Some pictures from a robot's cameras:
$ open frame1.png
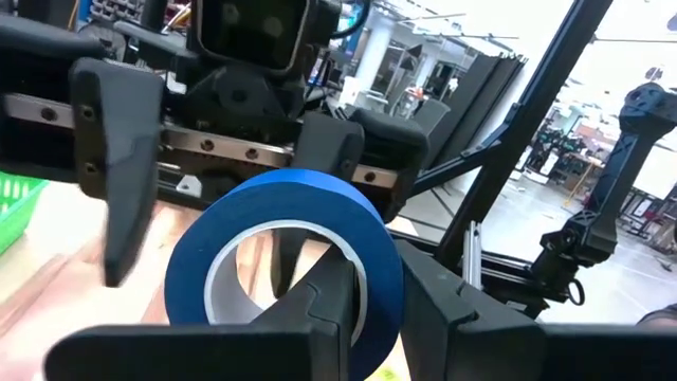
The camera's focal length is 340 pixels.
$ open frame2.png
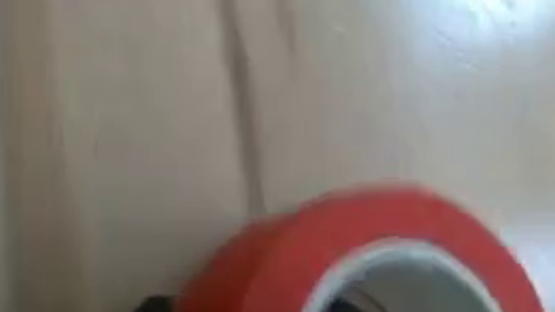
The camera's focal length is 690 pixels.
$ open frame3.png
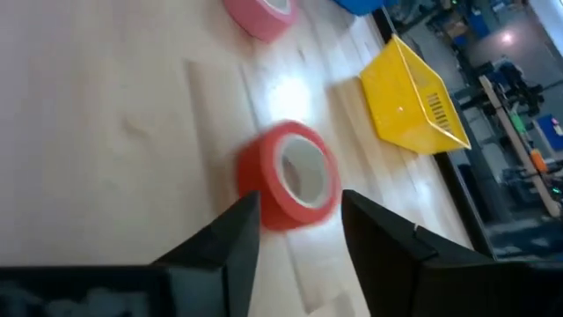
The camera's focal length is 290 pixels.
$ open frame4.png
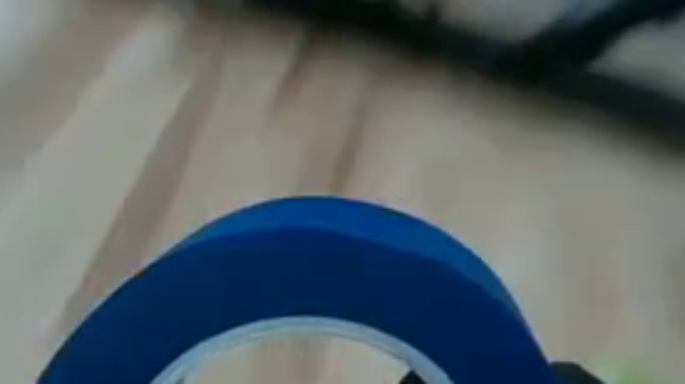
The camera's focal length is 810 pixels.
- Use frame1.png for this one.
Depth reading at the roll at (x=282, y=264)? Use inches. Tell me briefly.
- Depth: 5.2 in.
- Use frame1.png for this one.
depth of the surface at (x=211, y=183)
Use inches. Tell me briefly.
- 6.7 in, roughly.
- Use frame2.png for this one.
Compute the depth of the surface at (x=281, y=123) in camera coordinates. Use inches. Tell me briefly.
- 5.2 in from the camera.
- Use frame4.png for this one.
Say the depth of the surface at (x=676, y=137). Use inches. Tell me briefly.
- Approximately 21.3 in.
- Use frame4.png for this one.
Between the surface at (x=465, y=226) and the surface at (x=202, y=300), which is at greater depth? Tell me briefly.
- It would be the surface at (x=465, y=226).
